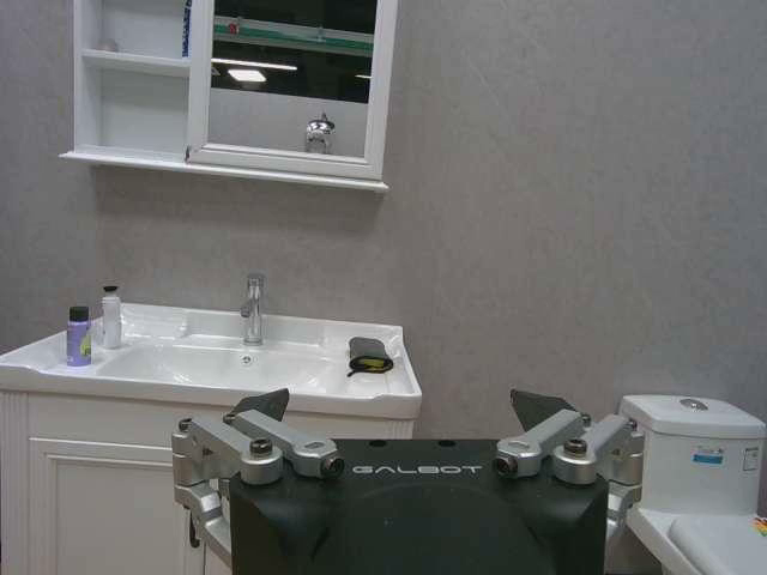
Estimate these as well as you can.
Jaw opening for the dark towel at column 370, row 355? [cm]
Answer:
approximately 9.1 cm
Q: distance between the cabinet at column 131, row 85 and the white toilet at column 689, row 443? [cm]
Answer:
approximately 170.3 cm
